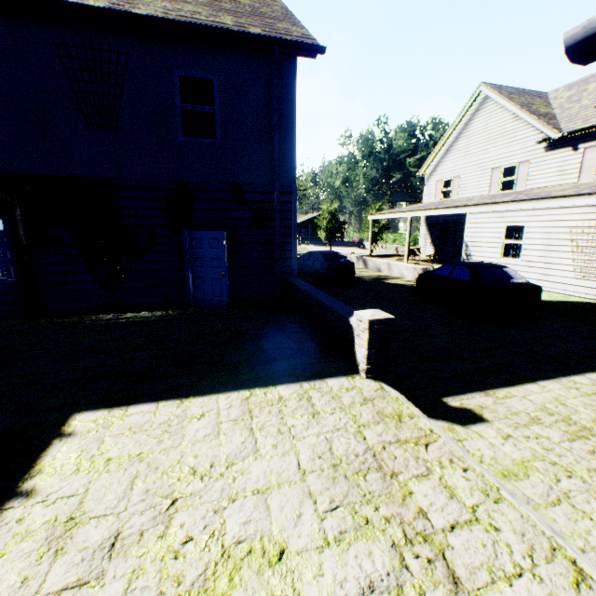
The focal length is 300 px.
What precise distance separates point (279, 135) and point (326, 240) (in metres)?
30.4

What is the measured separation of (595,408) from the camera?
450 cm

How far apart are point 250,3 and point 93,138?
736 cm

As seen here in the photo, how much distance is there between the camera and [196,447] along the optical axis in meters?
3.14

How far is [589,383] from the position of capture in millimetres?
5355

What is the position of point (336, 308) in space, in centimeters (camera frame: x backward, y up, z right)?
(-565, -20, 73)

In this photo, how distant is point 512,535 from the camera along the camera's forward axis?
88.0 inches

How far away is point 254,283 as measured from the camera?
353 inches

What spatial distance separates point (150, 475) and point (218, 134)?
7876 mm

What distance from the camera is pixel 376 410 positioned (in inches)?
150

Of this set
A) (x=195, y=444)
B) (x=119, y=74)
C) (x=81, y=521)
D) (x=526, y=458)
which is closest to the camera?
(x=81, y=521)

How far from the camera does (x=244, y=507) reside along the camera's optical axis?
2.46 metres

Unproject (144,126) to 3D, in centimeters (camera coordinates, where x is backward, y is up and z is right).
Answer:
(-739, 426, -380)

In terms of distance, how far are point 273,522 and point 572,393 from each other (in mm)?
5469

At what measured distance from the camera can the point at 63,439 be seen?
3.26m

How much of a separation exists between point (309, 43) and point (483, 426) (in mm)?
9446

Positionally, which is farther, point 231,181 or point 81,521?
point 231,181

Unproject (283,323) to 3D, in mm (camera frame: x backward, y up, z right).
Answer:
(-7320, -629, -355)

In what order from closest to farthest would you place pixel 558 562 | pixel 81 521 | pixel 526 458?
pixel 558 562 → pixel 81 521 → pixel 526 458

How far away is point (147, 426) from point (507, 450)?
4303mm

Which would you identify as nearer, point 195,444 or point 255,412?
point 195,444

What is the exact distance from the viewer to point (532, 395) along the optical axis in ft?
16.2

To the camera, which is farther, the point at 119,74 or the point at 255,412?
the point at 119,74
